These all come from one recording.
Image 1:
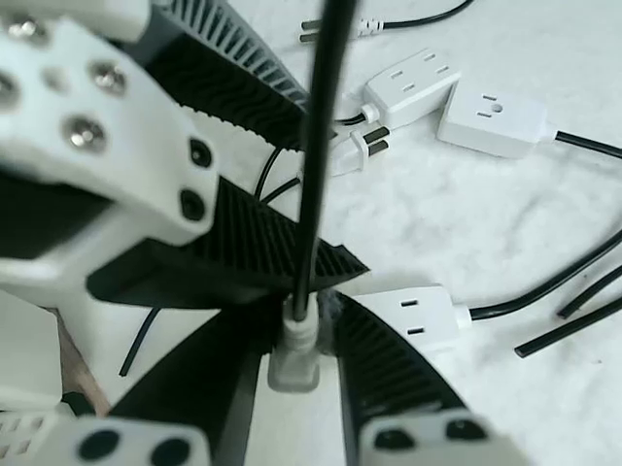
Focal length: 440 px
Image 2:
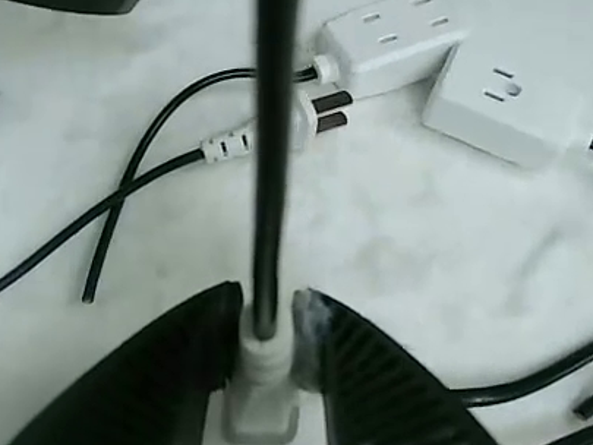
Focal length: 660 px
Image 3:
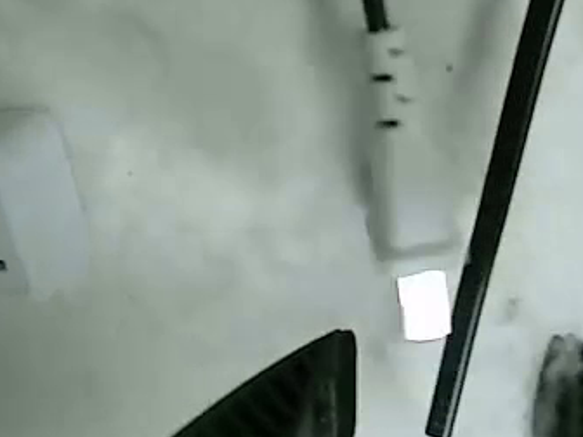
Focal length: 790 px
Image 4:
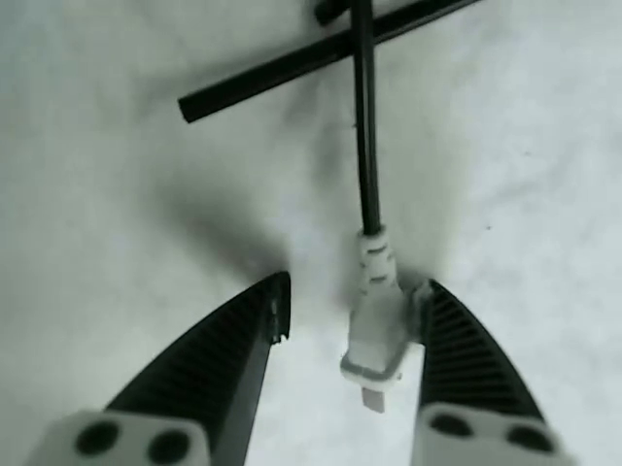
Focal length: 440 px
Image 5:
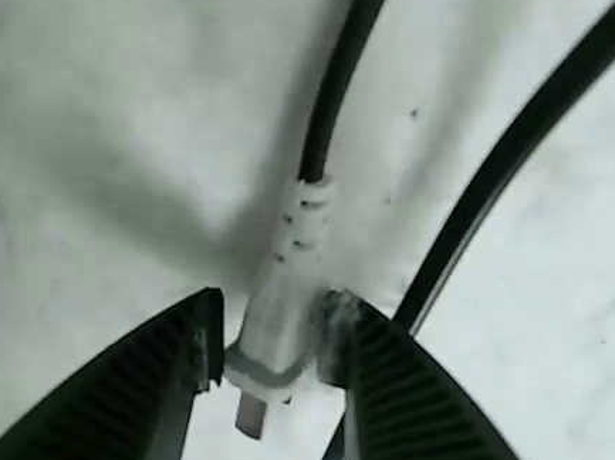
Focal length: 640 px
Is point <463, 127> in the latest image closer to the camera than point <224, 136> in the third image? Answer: Yep.
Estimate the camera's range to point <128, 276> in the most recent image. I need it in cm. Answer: 13.1 cm.
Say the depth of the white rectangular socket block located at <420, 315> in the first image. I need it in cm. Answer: 20.1 cm.
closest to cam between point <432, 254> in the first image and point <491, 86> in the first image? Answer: Point <432, 254> in the first image.
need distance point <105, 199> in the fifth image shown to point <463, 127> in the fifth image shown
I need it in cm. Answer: 6.6 cm.
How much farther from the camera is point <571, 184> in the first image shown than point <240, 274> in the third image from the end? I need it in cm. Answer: 6.9 cm.
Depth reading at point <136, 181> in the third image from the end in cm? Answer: 15.6 cm.
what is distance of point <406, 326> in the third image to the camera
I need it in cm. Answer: 16.1 cm.
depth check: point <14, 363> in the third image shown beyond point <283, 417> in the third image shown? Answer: Yep.
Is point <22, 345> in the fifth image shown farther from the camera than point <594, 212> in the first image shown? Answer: Nope.
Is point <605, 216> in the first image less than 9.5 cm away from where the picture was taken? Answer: Nope.
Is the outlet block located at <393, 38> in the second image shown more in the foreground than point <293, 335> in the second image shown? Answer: Nope.
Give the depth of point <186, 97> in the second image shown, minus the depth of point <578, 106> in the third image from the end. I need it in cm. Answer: 8.8 cm.
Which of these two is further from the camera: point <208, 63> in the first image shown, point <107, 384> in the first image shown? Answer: Point <107, 384> in the first image shown.
